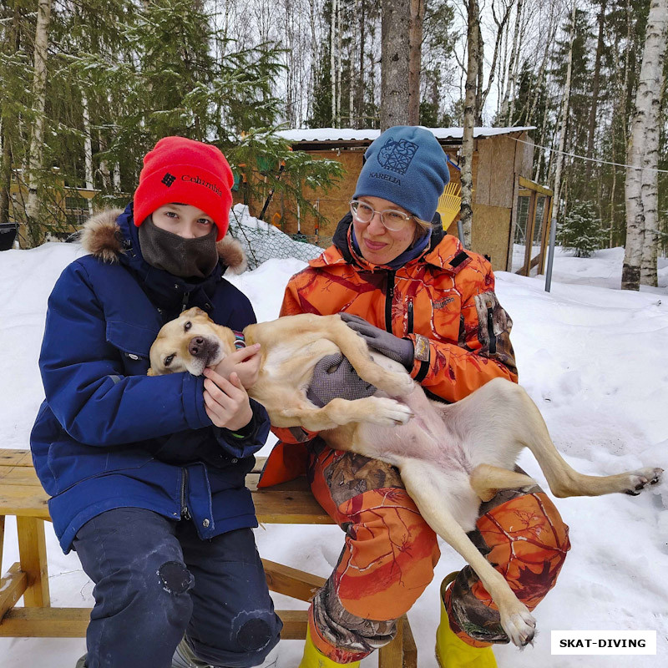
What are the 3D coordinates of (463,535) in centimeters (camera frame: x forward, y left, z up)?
(169, -43, -68)

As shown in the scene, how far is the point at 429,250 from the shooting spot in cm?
217

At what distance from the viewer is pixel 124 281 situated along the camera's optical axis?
191 centimetres

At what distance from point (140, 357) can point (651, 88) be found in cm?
1134

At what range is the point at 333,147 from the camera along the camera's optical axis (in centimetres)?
1122

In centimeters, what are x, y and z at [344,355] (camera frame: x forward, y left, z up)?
(214, -4, -9)

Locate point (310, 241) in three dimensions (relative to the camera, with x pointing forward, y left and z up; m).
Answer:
(10.79, 0.51, 1.98)

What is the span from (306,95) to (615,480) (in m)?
24.8

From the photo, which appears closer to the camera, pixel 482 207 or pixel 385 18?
pixel 385 18

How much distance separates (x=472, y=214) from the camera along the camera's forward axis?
32.8ft

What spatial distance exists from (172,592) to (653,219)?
39.3 ft

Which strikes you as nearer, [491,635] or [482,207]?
[491,635]

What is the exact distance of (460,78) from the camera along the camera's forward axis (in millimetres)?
23391

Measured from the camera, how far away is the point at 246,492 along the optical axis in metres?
1.99

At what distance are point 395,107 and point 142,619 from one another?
5.32 meters

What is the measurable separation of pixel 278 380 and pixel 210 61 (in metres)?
5.51

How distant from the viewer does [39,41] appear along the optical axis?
6922mm

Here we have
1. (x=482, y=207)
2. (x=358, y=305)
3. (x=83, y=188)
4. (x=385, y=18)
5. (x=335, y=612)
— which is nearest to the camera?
(x=335, y=612)

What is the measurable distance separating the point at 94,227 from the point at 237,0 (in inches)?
938

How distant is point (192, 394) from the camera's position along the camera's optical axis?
170 centimetres

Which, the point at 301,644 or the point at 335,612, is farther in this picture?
the point at 301,644

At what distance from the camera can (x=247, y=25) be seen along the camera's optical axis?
21.8 metres

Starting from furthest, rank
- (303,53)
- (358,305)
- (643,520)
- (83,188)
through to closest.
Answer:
(303,53) > (83,188) > (643,520) > (358,305)
